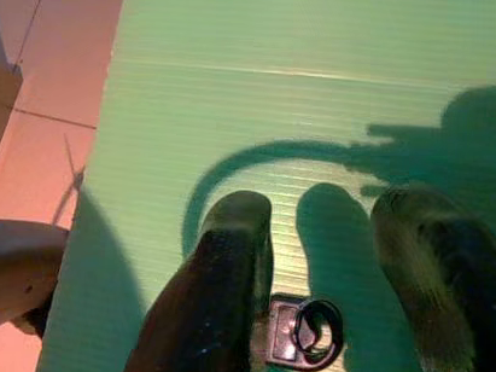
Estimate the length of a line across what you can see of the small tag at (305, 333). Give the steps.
True size ≈ 1.8 cm
Edge pixels: (302, 371), (309, 300)
Apparent size = sqrt((309 - 302)^2 + (371 - 300)^2) = 71 px
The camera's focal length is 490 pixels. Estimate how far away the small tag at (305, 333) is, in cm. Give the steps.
Depth = focal length * true size / apparent size = 490 * 1.8 / 71 = 12.4 cm
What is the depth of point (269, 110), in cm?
15.7
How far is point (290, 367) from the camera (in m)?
0.13
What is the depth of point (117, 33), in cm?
17.5
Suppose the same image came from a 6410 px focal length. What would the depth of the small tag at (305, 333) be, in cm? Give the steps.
Depth = focal length * true size / apparent size = 6410 * 1.8 / 71 = 162.5 cm
